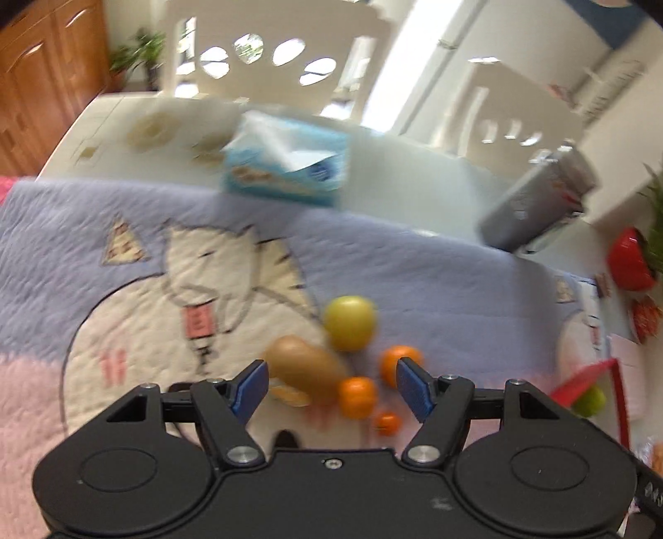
How much distance separates the camera from the yellow-green apple at column 350, row 322? (Unit: cm) Leave out the unit.
25.1

Can you see whether the brown pear at column 307, row 369 or the blue tissue box at column 286, row 162 is farther from the camera?
blue tissue box

What width must the gripper clear to close on the yellow-green apple at column 350, row 322? (Unit: cm) Leave out the unit.
4.6

Guess how far the grey container at column 539, row 199 is from the lens. (Unit: cm) Leave out the unit.
30.5

need distance the blue tissue box at column 286, row 162 to the brown pear at column 307, row 369
(Unit: cm) Leave out the unit.
18.8

Could you estimate how far the quilted mat at column 373, row 265 is from the camera? (Unit: cm) Leave out the unit.
31.1

